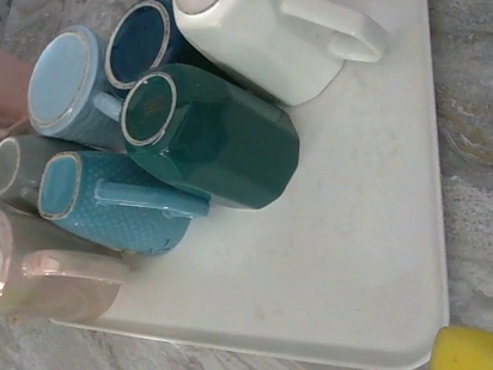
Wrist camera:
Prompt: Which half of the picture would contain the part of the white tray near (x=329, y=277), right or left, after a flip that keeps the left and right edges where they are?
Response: right

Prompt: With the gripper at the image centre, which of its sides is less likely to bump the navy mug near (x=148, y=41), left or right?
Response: right

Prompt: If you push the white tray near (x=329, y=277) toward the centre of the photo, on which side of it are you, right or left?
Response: right

